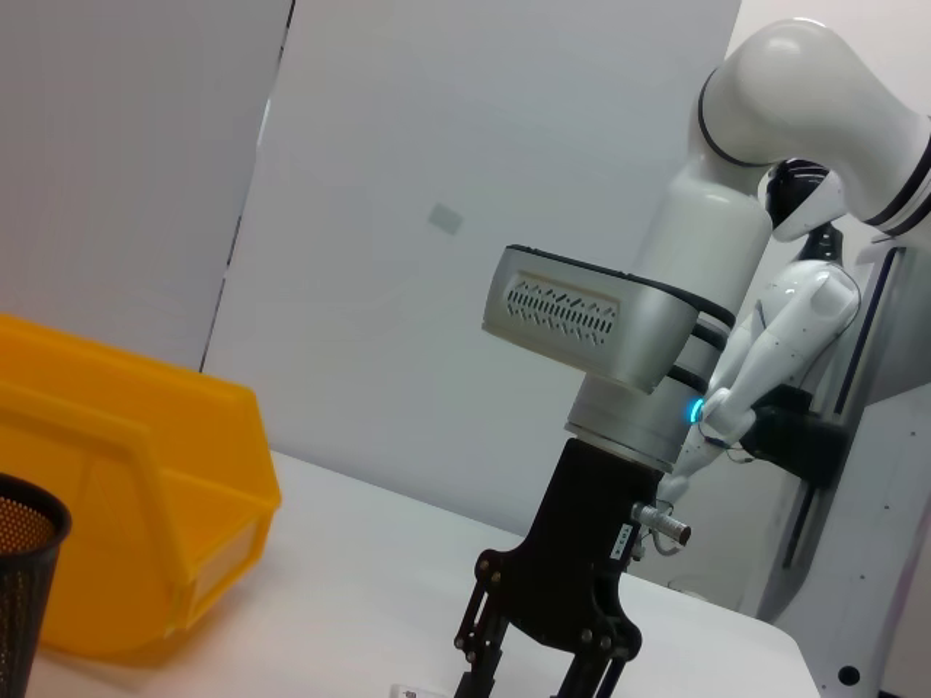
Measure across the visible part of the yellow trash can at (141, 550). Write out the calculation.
Physical size ~ 18.2 cm
Edges: (141, 356), (141, 665)
Size in pixels = 665 - 356 = 309 px
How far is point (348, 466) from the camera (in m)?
0.87
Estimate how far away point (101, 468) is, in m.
0.41
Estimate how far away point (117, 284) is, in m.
0.88
